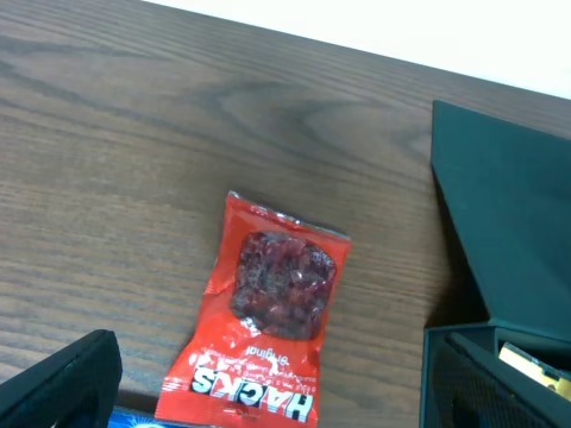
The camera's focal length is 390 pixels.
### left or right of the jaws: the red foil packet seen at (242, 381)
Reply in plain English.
Left, as far as I can tell.

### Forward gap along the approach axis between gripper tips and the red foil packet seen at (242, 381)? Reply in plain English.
The red foil packet seen at (242, 381) is 12.0 centimeters ahead.

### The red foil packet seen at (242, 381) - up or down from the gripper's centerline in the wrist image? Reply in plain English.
Camera frame says down.

